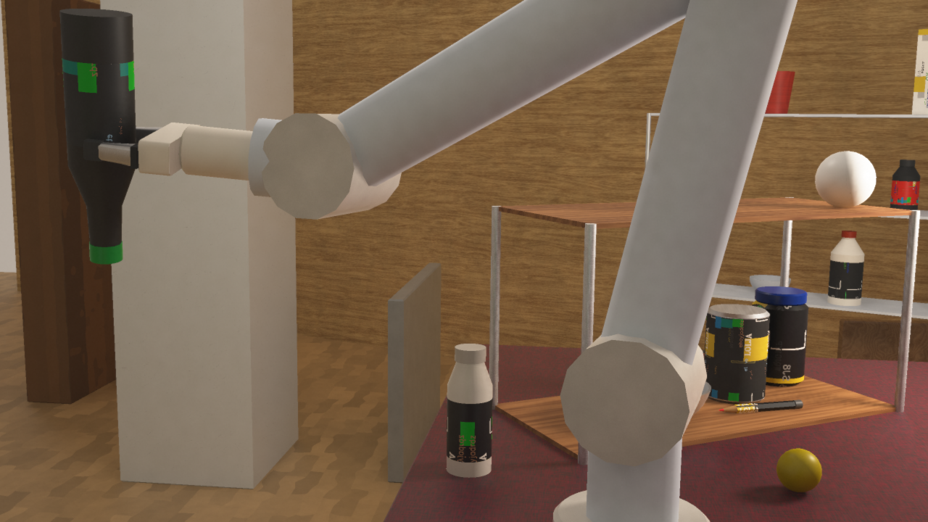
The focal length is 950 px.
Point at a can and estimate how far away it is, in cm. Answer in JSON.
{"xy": [736, 353], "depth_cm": 112.8}
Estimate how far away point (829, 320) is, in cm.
325.9
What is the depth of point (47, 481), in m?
2.62
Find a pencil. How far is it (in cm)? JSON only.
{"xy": [764, 407], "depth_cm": 110.9}
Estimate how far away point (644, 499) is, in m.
0.70
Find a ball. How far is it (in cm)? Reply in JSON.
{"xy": [845, 179], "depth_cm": 109.3}
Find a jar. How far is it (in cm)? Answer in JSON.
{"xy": [784, 333], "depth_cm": 120.4}
